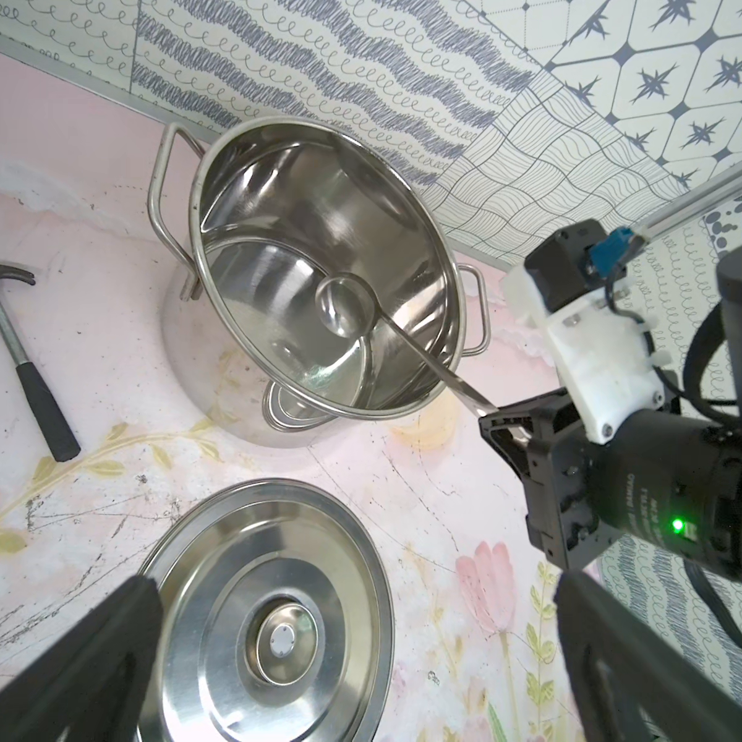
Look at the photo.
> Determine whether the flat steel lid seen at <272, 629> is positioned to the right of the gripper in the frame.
No.
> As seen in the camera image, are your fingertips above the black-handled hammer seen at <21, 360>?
No.
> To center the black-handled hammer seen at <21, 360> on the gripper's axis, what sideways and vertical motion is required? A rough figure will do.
Left by 0.27 metres; down by 0.06 metres.
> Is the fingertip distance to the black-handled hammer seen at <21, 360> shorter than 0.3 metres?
No.
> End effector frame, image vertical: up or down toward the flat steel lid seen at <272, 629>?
Down.
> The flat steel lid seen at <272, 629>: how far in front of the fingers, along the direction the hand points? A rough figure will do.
0.17 metres.
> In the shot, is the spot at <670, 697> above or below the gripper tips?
Below.
